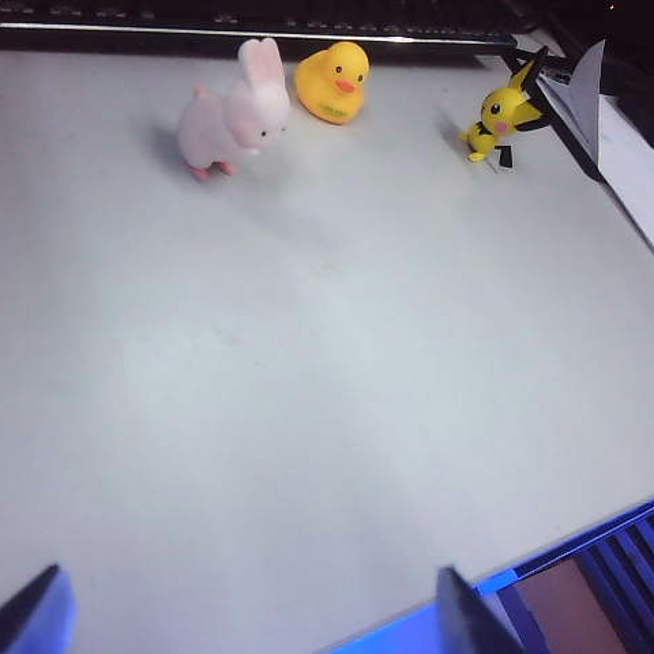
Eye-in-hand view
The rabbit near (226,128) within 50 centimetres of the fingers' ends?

Yes.

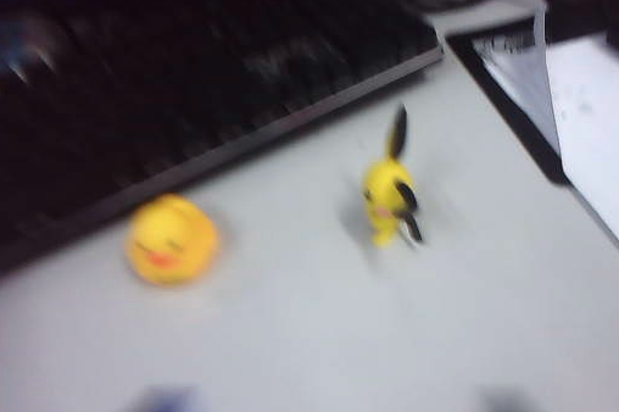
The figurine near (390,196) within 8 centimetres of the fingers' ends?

No.

